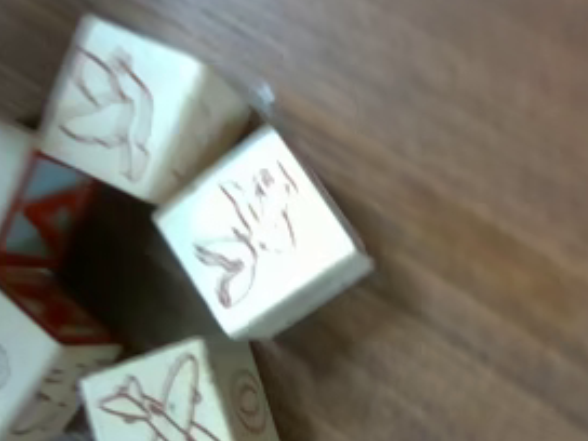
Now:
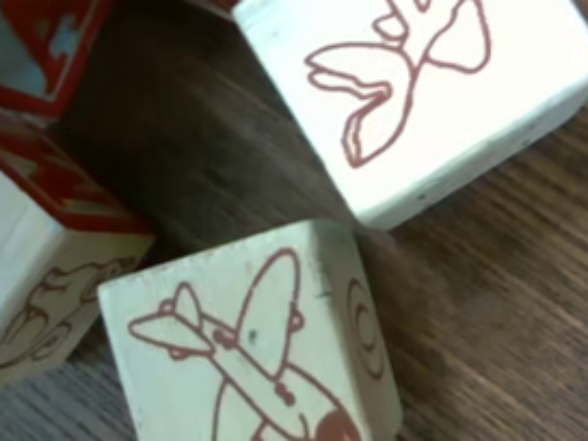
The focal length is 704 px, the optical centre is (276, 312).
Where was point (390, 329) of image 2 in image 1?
[276, 402]
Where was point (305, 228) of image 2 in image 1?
[200, 341]
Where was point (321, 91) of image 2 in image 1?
[205, 265]
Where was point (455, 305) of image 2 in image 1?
[315, 385]
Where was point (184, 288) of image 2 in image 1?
[132, 379]
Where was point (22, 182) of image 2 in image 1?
[34, 317]
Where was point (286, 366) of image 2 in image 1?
[192, 424]
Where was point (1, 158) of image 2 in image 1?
[21, 303]
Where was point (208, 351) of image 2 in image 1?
[146, 417]
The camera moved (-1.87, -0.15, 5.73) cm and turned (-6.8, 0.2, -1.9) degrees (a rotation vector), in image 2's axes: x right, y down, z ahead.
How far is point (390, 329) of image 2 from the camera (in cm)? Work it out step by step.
Same point in image 1: (276, 402)
Lens distortion: small
With the camera's turn undone = (276, 402) rotated by (6.8, -0.2, 1.9) degrees = (272, 318)
Disparity in x = 272 - 390 = -118 px
Pixels from centre = 272 - 276 = -4 px
Depth = (focal length * move right - pixels from centre * move ahead) / disparity = (704 * (-1.87) - (-4) * 5.73) / (-118) = (-1316.48 - (-22.92)) / (-118) = -1293.56 / (-118) = 11.0 cm
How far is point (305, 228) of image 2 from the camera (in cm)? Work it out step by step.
Same point in image 1: (200, 341)
Lens distortion: small
With the camera's turn undone = (200, 341) rotated by (6.8, -0.2, 1.9) degrees = (198, 255)
Disparity in x = 198 - 305 = -107 px
Pixels from centre = 198 - 276 = -78 px
Depth = (focal length * move right - pixels from centre * move ahead) / disparity = (704 * (-1.87) - (-78) * 5.73) / (-107) = (-1316.48 - (-446.94)) / (-107) = -869.54 / (-107) = 8.1 cm
